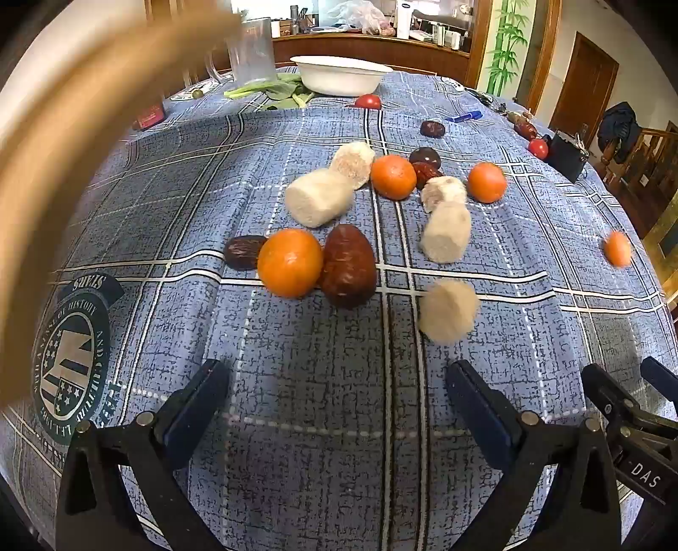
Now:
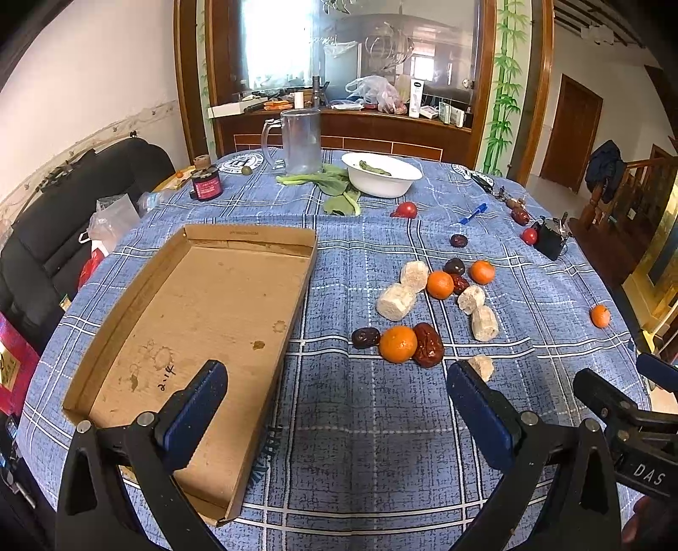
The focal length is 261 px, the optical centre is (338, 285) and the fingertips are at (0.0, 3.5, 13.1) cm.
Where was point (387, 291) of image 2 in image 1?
[301, 178]
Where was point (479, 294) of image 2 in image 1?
[451, 185]
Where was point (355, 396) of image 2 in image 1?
[213, 349]
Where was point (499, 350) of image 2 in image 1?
[495, 287]
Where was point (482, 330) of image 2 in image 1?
[449, 237]
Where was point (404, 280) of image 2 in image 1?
[333, 167]
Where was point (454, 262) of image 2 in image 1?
[423, 151]
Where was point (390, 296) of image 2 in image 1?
[303, 184]
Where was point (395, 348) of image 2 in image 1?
[279, 264]
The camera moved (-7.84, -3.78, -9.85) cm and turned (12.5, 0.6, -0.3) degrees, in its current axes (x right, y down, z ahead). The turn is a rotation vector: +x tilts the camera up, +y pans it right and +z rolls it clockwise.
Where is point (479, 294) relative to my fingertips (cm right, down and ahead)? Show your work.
Same point in image 1: (451, 185)
Lens distortion: too large to triangulate
Depth ~ 25.4 cm
Right of the camera ~ 15.3 cm
Down from the camera ~ 1.0 cm
From the fingertips = (right, down, depth) - fingertips = (15.3, 1.0, 25.4) - (0.0, 3.5, 13.1) = (15.3, -2.5, 12.3) cm
Is that point where the fingertips would close? no
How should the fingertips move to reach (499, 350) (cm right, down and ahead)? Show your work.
Same point in image 1: (495, 287)
Lens distortion: too large to triangulate
Depth ~ 23.2 cm
Right of the camera ~ 17.2 cm
Down from the camera ~ 7.0 cm
From the fingertips = (right, down, depth) - fingertips = (17.2, 7.0, 23.2) - (0.0, 3.5, 13.1) = (17.2, 3.5, 10.1) cm
Is that point where the fingertips would close? no
